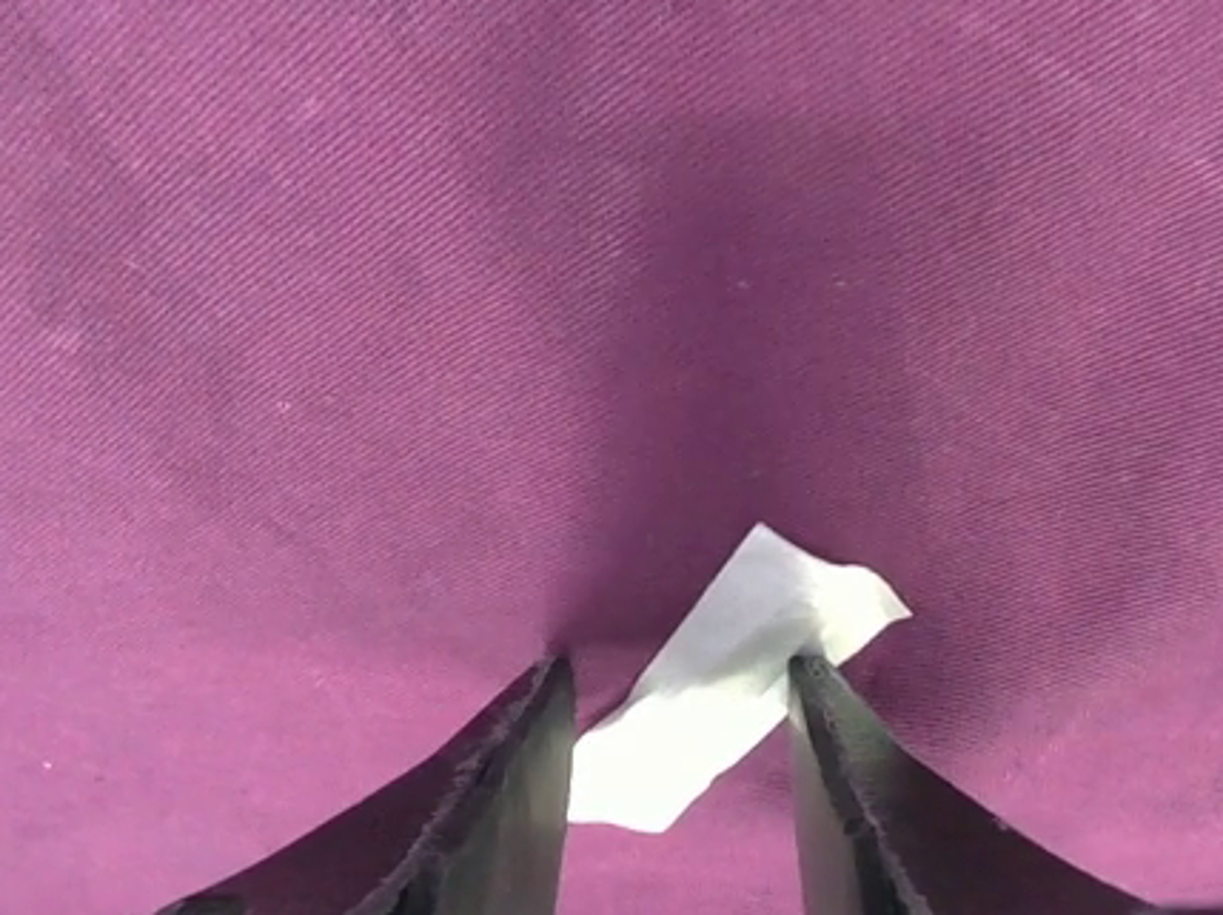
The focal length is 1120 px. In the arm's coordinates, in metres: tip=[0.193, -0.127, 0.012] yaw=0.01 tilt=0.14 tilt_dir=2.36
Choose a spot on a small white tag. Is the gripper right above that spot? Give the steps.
Small white tag: pixel (711, 694)
Going straight down, the gripper lands at: (684, 674)
Error right in the picture ≈ 0.004 m
Error up in the picture ≈ -0.001 m
Picture right, in the arm's axes = (cos(yaw), sin(yaw)) = (cos(0.01), sin(0.01)) = (1.000, 0.010)
Picture up, in the arm's axes = (-sin(yaw), cos(yaw)) = (-0.010, 1.000)
Move = error right × picture right + error up × picture up = 0.004 × (1.000, 0.010) + (-0.001) × (-0.010, 1.000) = (0.004, -0.001) m
Target = tip + move = (0.193, -0.127) + (0.004, -0.001) = (0.197, -0.128) m
Length of the move = √(0.004² + (-0.001)²) = 0.004 m
Lined up (within 0.02 m)? 0.004 < 0.02, so yes
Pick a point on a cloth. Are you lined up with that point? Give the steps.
Cloth: pixel (380, 223)
Going straight down, the gripper lands at: (684, 674)
Error right in the picture ≈ -0.027 m
Error up in the picture ≈ 0.065 m
Picture right, in the arm's axes = (cos(yaw), sin(yaw)) = (cos(0.01), sin(0.01)) = (1.000, 0.010)
Picture up, in the arm's axes = (-sin(yaw), cos(yaw)) = (-0.010, 1.000)
Move = error right × picture right + error up × picture up = -0.027 × (1.000, 0.010) + 0.065 × (-0.010, 1.000) = (-0.028, 0.065) m
Target = tip + move = (0.193, -0.127) + (-0.028, 0.065) = (0.165, -0.062) m
Length of the move = √((-0.028)² + 0.065²) = 0.071 m
Lined up (within 0.02 m)? 0.071 ≥ 0.02, so no
